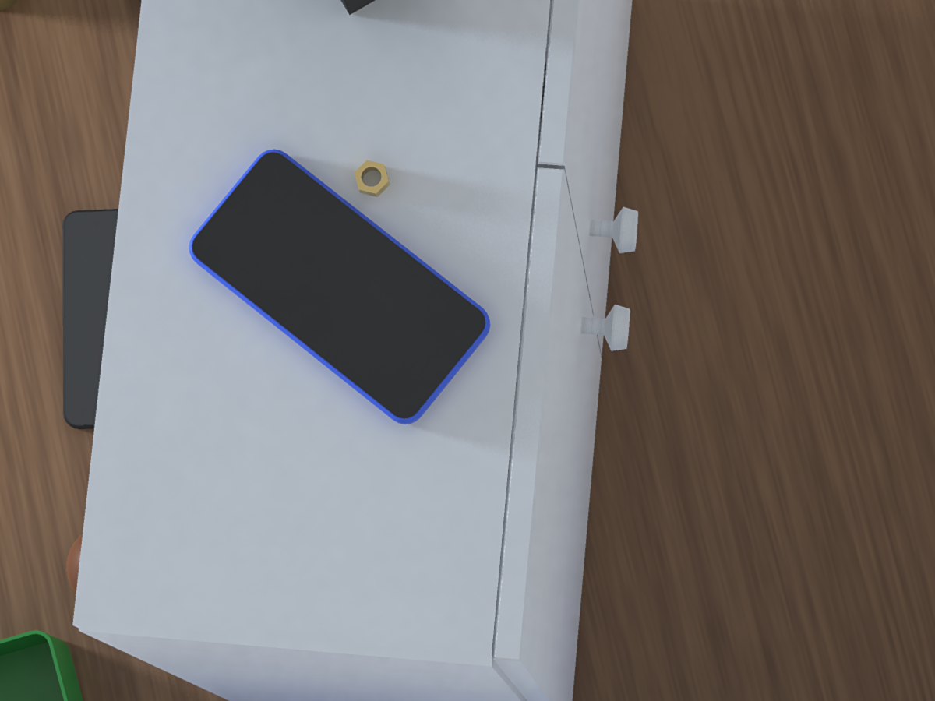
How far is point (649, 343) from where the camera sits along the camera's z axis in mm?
2301

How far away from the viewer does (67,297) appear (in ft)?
7.638

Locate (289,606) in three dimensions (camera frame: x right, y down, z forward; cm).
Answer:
(-9.0, 13.0, 169.4)

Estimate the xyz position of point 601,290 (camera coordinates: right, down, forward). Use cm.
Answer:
(8.9, -4.0, 221.8)

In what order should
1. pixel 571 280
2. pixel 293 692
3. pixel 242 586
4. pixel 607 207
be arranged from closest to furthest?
pixel 242 586 → pixel 571 280 → pixel 293 692 → pixel 607 207

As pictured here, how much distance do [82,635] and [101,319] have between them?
0.220 metres

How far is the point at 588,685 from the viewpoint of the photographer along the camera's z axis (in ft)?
7.429

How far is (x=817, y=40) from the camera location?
232.9 centimetres

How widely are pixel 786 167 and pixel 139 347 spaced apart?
28.36 inches

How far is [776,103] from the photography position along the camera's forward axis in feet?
7.622

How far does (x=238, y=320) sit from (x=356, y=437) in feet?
0.286

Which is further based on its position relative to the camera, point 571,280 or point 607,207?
point 607,207

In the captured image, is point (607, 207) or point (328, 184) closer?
point (328, 184)

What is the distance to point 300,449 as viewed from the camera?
1708 millimetres

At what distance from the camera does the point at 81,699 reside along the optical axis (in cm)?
228.2

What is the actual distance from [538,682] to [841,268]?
0.554 meters

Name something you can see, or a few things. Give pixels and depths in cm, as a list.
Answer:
- nut (375, 188): 171.9 cm

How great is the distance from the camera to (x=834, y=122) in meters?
2.318
